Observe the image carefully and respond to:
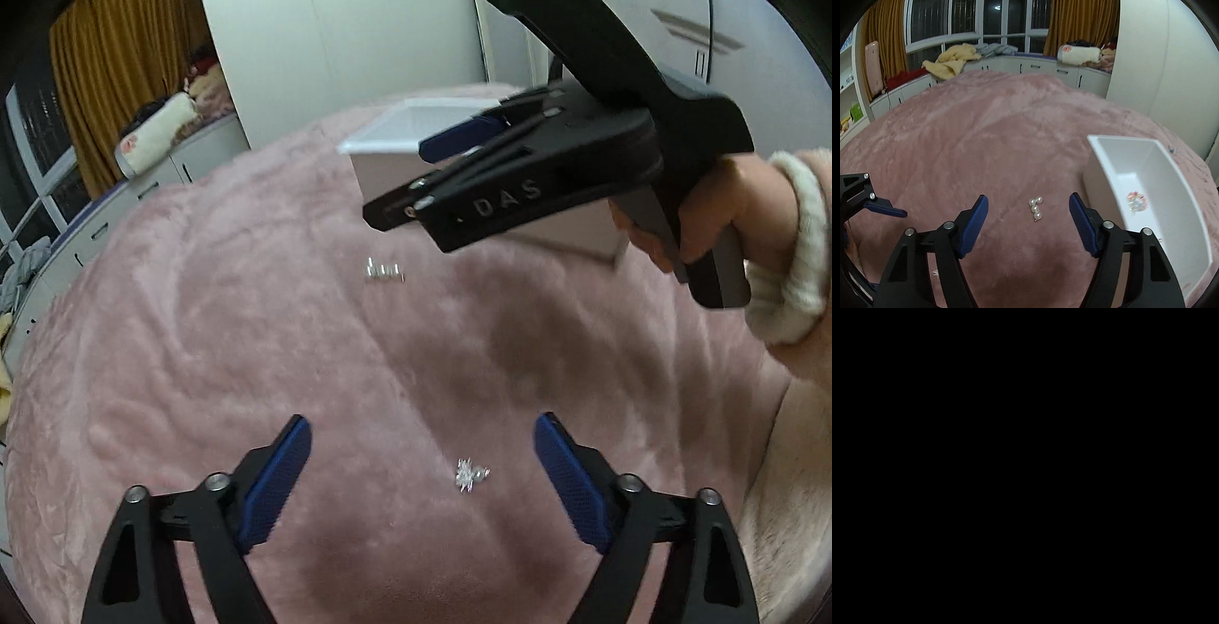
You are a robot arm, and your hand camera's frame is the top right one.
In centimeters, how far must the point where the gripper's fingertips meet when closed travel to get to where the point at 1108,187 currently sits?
10.6

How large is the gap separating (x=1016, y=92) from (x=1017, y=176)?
322mm

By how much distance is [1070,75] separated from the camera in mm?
1345

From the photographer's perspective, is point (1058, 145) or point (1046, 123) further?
point (1046, 123)

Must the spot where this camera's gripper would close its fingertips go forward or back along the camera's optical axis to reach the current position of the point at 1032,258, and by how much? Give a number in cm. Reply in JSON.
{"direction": "forward", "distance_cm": 3.6}

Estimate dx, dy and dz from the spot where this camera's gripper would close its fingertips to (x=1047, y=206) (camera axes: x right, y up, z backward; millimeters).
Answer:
(29, -42, -94)

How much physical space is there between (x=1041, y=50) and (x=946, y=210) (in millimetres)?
2500

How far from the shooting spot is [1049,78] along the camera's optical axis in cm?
59.8

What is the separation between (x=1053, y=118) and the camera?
39.0 centimetres

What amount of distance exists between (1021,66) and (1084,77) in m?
0.84

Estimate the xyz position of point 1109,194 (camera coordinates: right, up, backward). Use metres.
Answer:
(0.101, -0.046, -0.160)

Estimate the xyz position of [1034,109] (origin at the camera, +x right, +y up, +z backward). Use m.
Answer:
(0.017, 0.143, -0.418)

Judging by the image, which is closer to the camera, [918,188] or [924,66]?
[918,188]

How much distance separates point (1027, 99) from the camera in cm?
47.4

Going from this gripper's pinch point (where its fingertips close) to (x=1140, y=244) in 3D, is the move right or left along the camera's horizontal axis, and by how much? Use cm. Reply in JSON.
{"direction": "right", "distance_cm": 6.0}

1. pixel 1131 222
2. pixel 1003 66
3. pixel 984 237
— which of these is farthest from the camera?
pixel 1003 66

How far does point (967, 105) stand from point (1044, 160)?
0.27 m

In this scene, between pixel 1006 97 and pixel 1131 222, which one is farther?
pixel 1006 97

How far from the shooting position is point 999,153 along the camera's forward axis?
283mm

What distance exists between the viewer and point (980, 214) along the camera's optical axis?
0.09m

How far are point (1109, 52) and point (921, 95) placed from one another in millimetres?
1644

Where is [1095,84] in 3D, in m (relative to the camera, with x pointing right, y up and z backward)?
(0.670, 0.734, -1.236)

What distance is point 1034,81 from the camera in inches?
21.13

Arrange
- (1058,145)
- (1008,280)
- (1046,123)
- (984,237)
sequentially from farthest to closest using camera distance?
1. (1046,123)
2. (1058,145)
3. (984,237)
4. (1008,280)

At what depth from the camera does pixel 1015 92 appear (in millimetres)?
455

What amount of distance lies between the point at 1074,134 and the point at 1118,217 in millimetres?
264

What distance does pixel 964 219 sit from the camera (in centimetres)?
7.8
